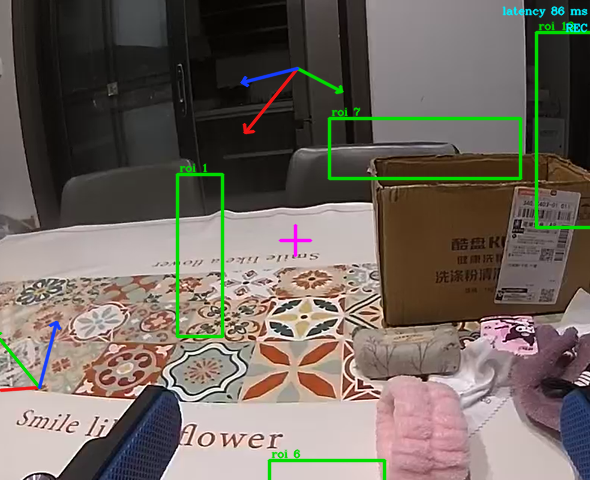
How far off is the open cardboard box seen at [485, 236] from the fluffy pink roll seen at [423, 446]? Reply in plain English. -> Straight-line distance, the fluffy pink roll seen at [423, 446] to the open cardboard box seen at [485, 236]: 9.2 inches.
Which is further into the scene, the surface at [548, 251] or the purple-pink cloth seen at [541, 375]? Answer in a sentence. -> Between the surface at [548, 251] and the purple-pink cloth seen at [541, 375], the more distant from the lens is the surface at [548, 251].
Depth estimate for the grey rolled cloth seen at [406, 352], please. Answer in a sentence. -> As far as I can tell, the grey rolled cloth seen at [406, 352] is 14.7 inches from the camera.
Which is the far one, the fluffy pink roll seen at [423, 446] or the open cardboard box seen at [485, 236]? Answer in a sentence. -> Seen from the camera, of the fluffy pink roll seen at [423, 446] and the open cardboard box seen at [485, 236] the further one is the open cardboard box.
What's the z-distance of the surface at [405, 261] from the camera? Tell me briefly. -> The depth of the surface at [405, 261] is 17.0 inches.
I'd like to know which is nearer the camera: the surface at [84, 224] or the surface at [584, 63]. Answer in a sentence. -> Checking the surface at [84, 224] against the surface at [584, 63], the one with less depth is the surface at [84, 224].
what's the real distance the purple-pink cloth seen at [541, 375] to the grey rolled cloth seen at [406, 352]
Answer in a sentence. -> distance from the purple-pink cloth seen at [541, 375] to the grey rolled cloth seen at [406, 352] is roughly 4.6 inches
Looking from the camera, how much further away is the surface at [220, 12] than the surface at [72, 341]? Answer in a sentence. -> Along the depth axis, the surface at [220, 12] lies beyond the surface at [72, 341] by 117.1 inches.
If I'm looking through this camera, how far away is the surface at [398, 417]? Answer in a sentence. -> The range from the camera to the surface at [398, 417] is 10.6 inches.
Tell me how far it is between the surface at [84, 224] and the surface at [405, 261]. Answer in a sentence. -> Taking depth into account, the surface at [84, 224] and the surface at [405, 261] are 33.3 inches apart.
